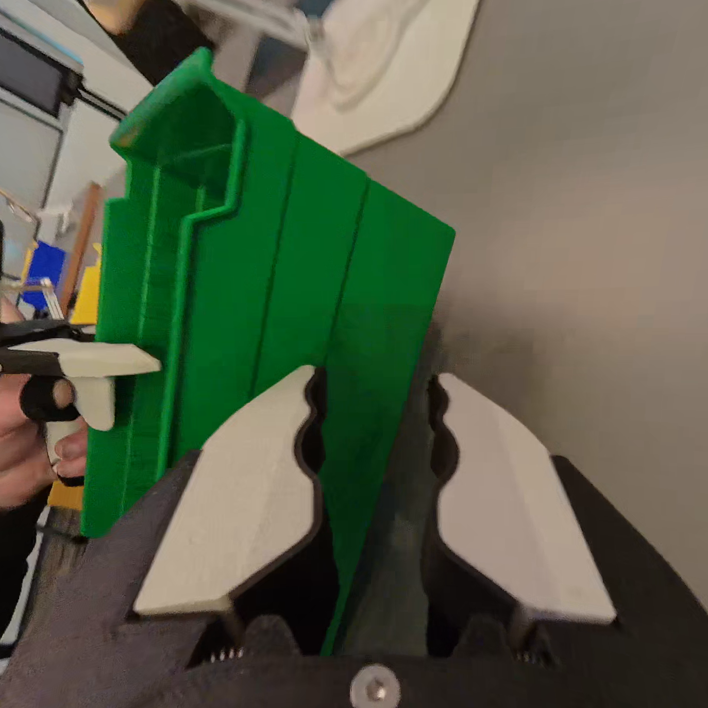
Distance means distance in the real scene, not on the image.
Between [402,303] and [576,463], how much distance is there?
0.310 feet

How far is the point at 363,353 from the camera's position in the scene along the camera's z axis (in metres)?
0.17

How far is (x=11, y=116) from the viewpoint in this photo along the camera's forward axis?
4.45 metres

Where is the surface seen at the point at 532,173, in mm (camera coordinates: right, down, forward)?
(89, -87, 216)

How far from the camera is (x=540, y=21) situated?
243 millimetres

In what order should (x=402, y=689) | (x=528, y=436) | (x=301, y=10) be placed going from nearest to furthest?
1. (x=402, y=689)
2. (x=528, y=436)
3. (x=301, y=10)

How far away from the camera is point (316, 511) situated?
0.244 ft

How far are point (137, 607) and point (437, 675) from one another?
44 mm

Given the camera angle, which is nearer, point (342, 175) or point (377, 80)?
point (342, 175)

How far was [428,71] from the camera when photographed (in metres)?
0.30

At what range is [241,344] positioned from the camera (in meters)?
0.15

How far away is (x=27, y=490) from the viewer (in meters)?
0.32

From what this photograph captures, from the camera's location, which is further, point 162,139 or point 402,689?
point 162,139

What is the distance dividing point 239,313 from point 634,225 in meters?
0.16

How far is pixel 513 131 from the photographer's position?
234 mm

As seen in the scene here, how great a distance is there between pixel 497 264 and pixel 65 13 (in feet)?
19.23

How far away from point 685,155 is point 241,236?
0.17 meters

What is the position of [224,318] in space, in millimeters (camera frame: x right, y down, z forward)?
(-43, -10, 145)

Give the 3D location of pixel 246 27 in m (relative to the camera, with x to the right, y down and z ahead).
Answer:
(-0.156, -0.476, 0.700)

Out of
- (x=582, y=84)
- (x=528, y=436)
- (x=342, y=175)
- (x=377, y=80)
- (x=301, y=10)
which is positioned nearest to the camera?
(x=528, y=436)

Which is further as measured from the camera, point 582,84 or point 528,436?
point 582,84

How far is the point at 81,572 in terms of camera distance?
0.212ft

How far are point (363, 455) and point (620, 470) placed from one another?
0.332ft
